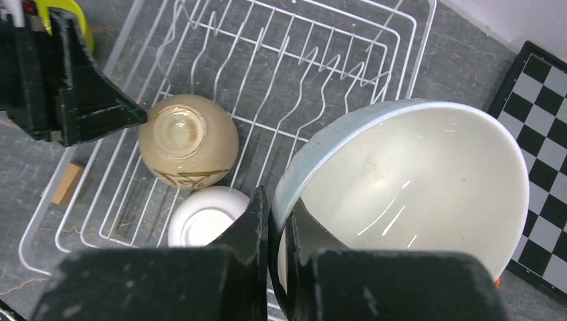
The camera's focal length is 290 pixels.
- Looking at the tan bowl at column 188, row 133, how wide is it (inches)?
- 4.1 inches
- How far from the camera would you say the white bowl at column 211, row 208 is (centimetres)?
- 30.6 centimetres
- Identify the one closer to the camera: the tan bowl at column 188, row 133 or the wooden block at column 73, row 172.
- the tan bowl
